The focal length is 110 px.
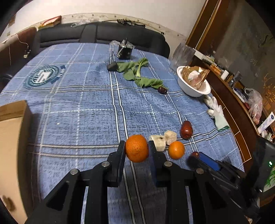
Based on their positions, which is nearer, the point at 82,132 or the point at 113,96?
the point at 82,132

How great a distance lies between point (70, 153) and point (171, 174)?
147 mm

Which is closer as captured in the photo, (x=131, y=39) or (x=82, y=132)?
(x=82, y=132)

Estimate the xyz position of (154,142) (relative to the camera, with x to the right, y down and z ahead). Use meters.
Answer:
(0.028, 0.041, 0.161)

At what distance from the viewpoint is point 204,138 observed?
23.9 cm

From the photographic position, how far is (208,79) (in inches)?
27.38

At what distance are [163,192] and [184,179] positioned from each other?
0.350 ft

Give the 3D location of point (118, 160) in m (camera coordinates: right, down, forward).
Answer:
(-0.016, 0.038, 0.084)

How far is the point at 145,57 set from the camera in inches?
17.97

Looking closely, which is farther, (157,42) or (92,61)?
(157,42)

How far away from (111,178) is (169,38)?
1.63 m

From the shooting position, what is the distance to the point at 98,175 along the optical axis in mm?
64

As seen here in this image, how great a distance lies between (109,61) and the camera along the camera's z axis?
33.6 centimetres

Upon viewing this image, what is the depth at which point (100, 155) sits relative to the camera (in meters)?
0.15

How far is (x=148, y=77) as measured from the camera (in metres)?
0.33

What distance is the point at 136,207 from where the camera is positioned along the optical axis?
111mm

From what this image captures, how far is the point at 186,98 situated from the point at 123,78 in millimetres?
202
